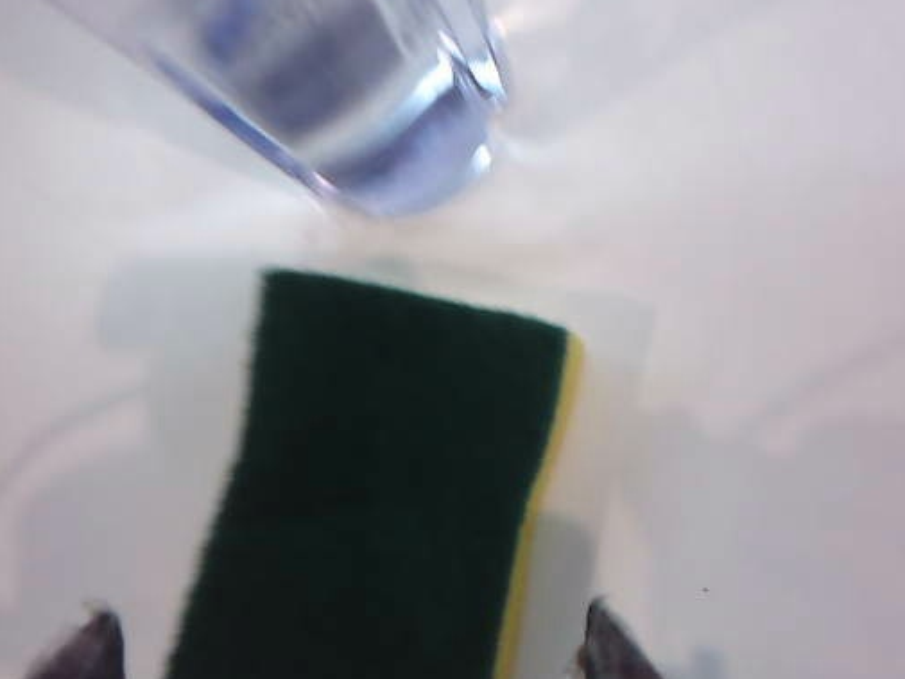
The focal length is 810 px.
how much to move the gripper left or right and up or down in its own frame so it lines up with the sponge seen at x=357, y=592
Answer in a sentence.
To line the gripper up with the sponge seen at x=357, y=592 in its own frame, it should move 0.008 m left and 0.061 m down.
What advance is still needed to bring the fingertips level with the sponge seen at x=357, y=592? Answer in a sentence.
Along the tool axis, the sponge seen at x=357, y=592 sits beyond the tool tip by 0.052 m.
